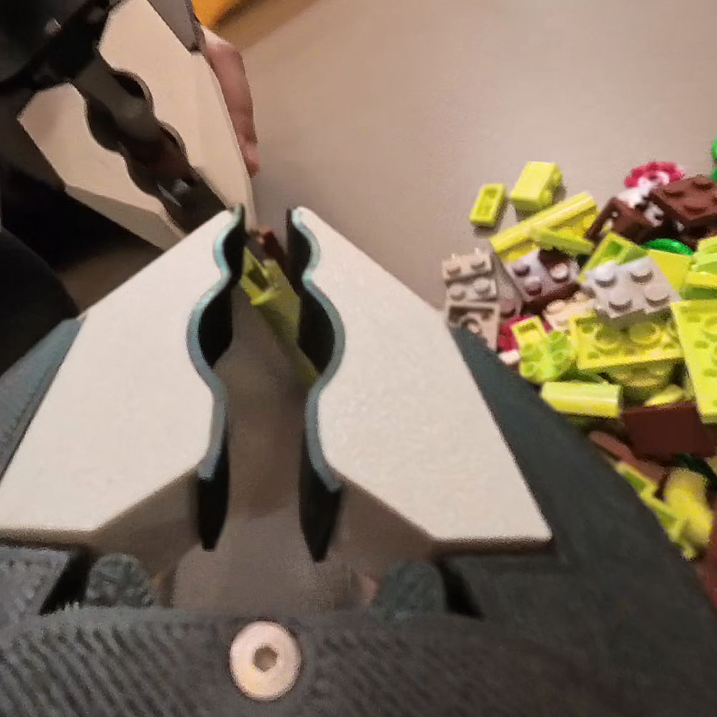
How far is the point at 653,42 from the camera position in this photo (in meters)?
0.216

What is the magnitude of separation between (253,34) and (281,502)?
33.9 cm

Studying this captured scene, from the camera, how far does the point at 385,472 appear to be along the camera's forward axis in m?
0.075

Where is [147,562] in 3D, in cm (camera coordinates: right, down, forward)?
(-2.6, 2.4, 7.1)

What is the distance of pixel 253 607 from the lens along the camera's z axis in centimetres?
18.0

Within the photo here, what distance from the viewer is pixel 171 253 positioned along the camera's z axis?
105 mm

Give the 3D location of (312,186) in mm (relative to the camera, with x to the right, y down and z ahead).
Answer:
(-24, -82, 263)

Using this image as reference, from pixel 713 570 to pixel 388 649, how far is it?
101 millimetres

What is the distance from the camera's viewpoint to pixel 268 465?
20.1 cm

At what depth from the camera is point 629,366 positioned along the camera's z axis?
15.3cm

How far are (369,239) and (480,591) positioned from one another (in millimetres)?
180

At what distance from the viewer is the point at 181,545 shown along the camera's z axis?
75 millimetres

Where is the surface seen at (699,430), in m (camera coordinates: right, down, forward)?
(0.068, 0.013, 0.137)

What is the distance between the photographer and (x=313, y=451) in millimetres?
77

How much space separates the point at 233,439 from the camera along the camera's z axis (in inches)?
8.36
